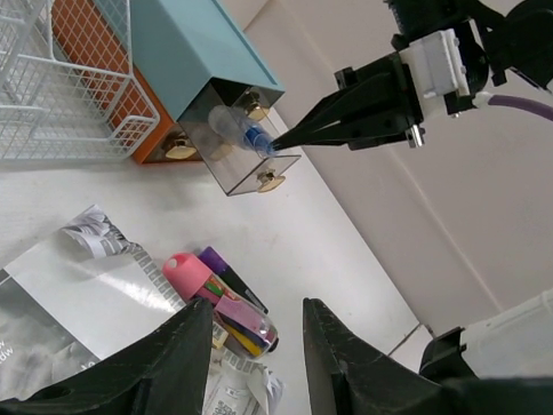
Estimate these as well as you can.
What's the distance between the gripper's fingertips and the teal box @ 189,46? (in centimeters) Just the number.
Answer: 39.6
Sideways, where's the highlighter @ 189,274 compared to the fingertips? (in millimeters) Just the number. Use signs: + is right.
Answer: -74
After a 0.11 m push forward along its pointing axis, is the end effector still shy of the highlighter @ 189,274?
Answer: Yes.
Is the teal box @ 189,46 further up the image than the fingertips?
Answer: Yes.
